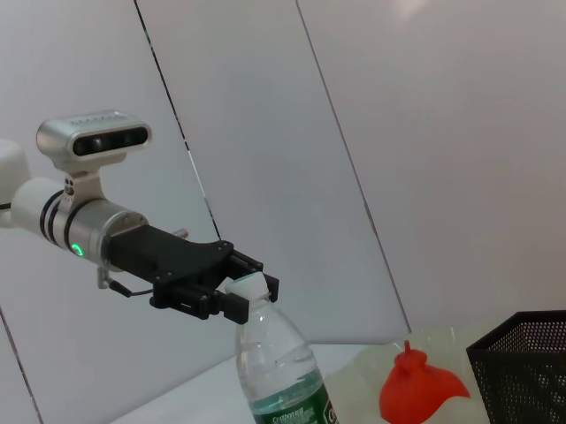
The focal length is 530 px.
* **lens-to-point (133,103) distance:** 1010 mm.
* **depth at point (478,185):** 613 mm.
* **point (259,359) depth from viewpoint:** 406 mm.
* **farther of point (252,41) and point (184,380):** Point (184,380).
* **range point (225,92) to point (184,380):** 520 mm.
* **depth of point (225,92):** 915 mm.
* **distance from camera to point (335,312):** 868 mm.
